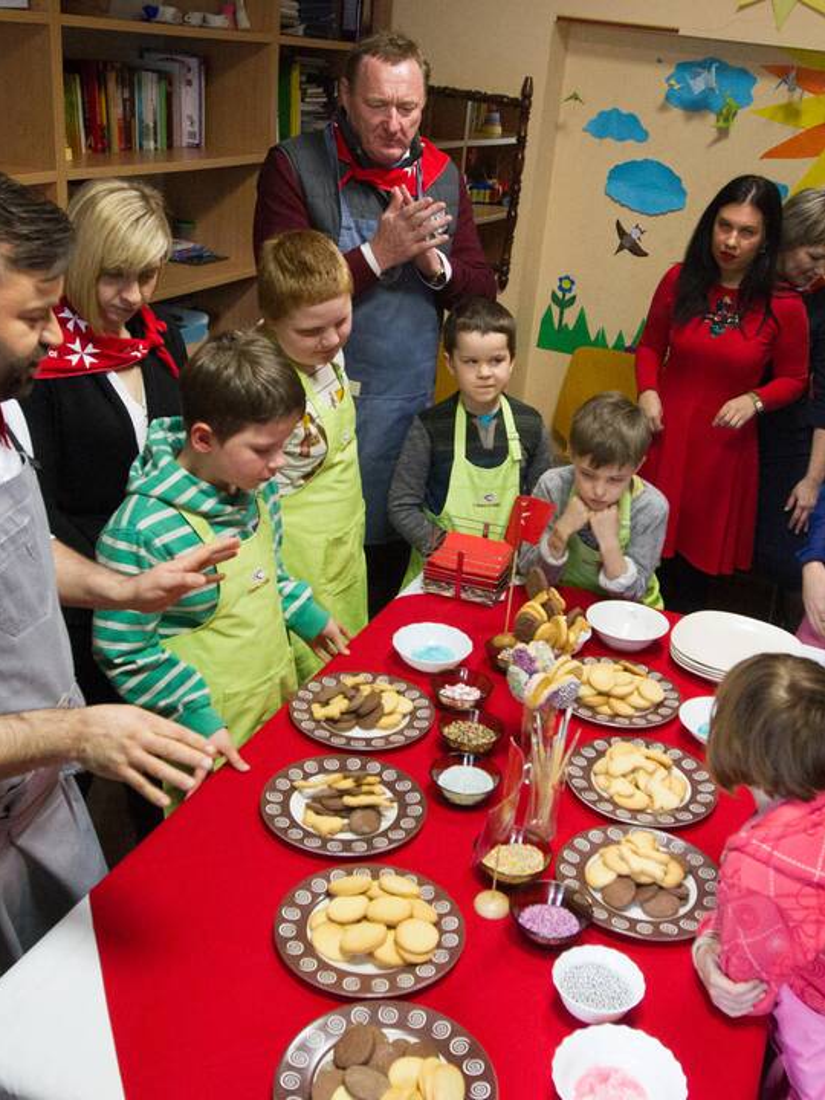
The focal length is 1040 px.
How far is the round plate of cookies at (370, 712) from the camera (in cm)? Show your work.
Edges: (288, 712), (435, 712)
True size ≈ 26.3 cm
Size in pixels = 435 - 288 = 147 px
Depth = focal length * true size / size in pixels = 1040 * 26.3 / 147 = 186.1 cm
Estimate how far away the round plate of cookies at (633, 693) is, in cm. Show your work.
Edges: (576, 698), (680, 698)
True size ≈ 19.7 cm
Size in pixels = 680 - 576 = 104 px
Depth = focal length * true size / size in pixels = 1040 * 19.7 / 104 = 197.0 cm
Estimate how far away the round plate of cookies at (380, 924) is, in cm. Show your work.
Edges: (272, 932), (465, 932)
True size ≈ 25.7 cm
Size in pixels = 465 - 272 = 193 px
Depth = focal length * true size / size in pixels = 1040 * 25.7 / 193 = 138.5 cm
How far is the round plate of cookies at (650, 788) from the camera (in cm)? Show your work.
Edges: (565, 771), (717, 792)
True size ≈ 25.7 cm
Size in pixels = sqrt((717 - 565)^2 + (792 - 771)^2) = 153 px
Depth = focal length * true size / size in pixels = 1040 * 25.7 / 153 = 174.7 cm
